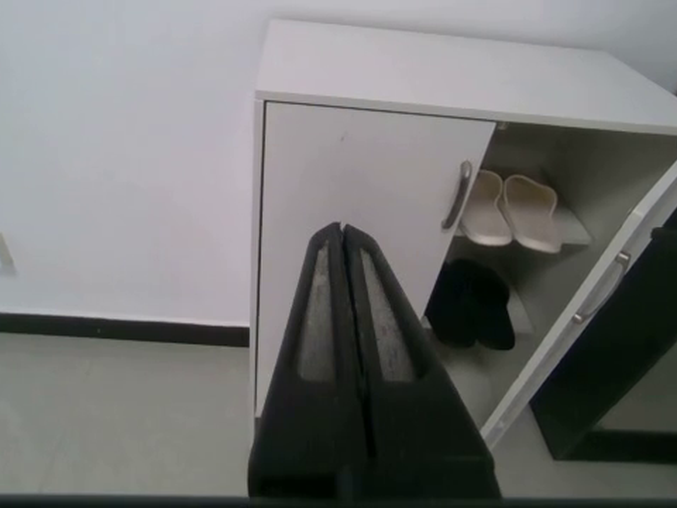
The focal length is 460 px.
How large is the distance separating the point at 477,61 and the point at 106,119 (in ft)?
1.83

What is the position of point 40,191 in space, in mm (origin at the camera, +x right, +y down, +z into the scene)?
(-537, -113, 787)

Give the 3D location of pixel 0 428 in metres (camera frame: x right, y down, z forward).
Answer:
(-0.680, 0.351, 0.866)

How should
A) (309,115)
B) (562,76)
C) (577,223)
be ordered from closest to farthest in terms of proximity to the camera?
(309,115)
(562,76)
(577,223)

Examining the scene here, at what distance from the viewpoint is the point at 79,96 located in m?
0.69

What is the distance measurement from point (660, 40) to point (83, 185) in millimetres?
947

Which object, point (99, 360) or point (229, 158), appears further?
point (99, 360)

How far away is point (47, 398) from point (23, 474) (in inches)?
6.14

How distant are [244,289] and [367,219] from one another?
511 millimetres

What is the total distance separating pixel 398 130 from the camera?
1.549 ft

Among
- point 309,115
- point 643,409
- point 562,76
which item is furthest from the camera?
point 643,409

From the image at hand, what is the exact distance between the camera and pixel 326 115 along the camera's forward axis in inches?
17.76

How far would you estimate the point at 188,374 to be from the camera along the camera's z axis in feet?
3.32

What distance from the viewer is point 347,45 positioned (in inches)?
22.33

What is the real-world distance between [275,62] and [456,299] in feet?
1.71

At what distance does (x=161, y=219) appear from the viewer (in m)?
0.84

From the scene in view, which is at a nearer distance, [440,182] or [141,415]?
[440,182]

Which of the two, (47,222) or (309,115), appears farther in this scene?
(47,222)

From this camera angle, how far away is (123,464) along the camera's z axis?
857 mm

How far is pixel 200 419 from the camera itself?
3.100ft

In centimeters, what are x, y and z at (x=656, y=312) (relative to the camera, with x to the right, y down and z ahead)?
(49.7, 9.2, 75.6)

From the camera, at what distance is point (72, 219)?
0.83m

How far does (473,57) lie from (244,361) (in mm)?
786
